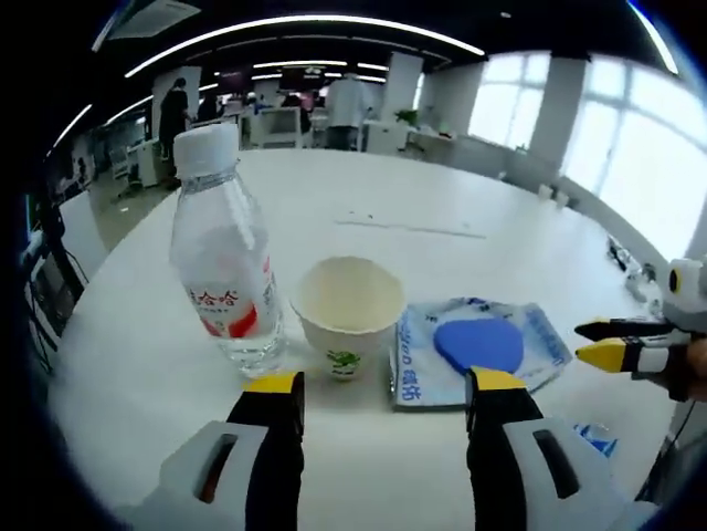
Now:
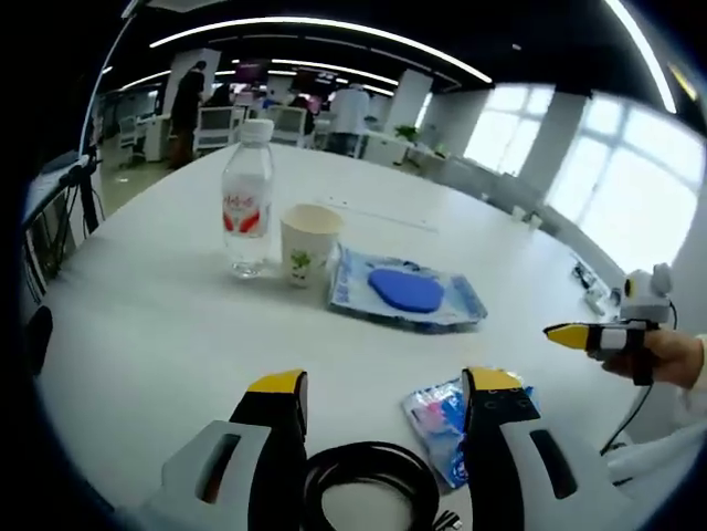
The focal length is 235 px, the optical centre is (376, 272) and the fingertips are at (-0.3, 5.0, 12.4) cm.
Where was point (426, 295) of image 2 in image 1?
[505, 348]
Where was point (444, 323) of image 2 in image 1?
[533, 386]
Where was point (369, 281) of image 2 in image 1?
[436, 346]
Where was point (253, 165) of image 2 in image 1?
[219, 213]
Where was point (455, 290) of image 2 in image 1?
[532, 329]
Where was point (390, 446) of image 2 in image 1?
out of view
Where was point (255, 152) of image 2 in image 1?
[216, 191]
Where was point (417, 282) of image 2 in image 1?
[490, 330]
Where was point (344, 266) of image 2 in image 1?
[402, 336]
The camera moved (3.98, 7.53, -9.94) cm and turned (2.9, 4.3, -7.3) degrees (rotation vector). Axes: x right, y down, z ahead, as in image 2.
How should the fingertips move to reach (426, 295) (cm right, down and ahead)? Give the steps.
Same point in image 1: (505, 348)
Lens distortion: too large to triangulate
Depth ≈ 31.4 cm
Right of the camera ≈ 6.9 cm
Down from the camera ≈ 3.1 cm
From the fingertips = (right, down, depth) − fingertips = (6.9, 3.1, 31.4) − (-0.3, 5.0, 12.4) = (7.2, -1.9, 19.0) cm
Between the fingers? no
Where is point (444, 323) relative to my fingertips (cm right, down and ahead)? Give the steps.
Same point in image 1: (533, 386)
Lens distortion: too large to triangulate
Depth ≈ 27.6 cm
Right of the camera ≈ 8.4 cm
Down from the camera ≈ 6.2 cm
From the fingertips = (right, down, depth) − fingertips = (8.4, 6.2, 27.6) − (-0.3, 5.0, 12.4) = (8.7, 1.2, 15.2) cm
Between the fingers? no
